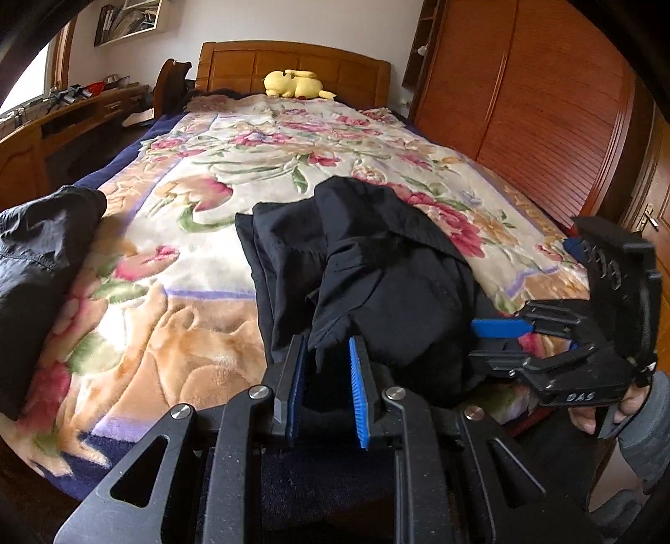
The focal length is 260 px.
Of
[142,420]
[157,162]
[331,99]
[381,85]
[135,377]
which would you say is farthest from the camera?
[381,85]

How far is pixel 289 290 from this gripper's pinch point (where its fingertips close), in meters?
0.078

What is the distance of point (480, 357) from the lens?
15.7cm

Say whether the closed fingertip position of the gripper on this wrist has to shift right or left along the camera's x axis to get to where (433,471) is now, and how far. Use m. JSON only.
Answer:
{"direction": "right", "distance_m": 0.025}

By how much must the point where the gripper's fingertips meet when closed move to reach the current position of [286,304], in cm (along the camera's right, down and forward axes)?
(-3.0, -1.8, 5.8)

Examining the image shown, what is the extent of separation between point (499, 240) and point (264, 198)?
0.510 meters

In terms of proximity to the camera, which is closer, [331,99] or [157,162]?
[157,162]

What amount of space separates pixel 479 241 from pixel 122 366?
1.917ft

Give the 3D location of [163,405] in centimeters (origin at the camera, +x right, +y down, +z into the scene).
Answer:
(-11.2, 8.4, 13.4)

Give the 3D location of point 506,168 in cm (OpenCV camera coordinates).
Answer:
(83.1, -52.4, 91.6)

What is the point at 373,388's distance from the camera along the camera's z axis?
8.1 centimetres

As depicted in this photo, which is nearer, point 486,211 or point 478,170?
point 486,211

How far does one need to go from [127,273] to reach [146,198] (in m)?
0.214

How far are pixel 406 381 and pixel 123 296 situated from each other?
278 mm

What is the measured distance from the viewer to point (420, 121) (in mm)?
1489

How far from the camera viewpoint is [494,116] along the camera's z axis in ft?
2.946

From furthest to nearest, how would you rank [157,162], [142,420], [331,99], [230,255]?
[331,99], [157,162], [230,255], [142,420]

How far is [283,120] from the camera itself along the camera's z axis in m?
1.041

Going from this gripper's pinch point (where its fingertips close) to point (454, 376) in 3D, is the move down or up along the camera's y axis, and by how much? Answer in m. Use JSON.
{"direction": "down", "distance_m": 0.032}

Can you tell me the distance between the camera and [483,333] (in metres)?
0.165

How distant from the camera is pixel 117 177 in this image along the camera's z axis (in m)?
0.427

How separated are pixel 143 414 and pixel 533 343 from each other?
40.5 centimetres

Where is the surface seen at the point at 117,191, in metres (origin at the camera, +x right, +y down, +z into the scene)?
(-0.438, -0.188, 0.383)

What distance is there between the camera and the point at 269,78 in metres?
1.254

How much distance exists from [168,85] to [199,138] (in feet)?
1.991

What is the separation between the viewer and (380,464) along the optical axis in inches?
5.91

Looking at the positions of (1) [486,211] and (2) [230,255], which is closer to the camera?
(2) [230,255]
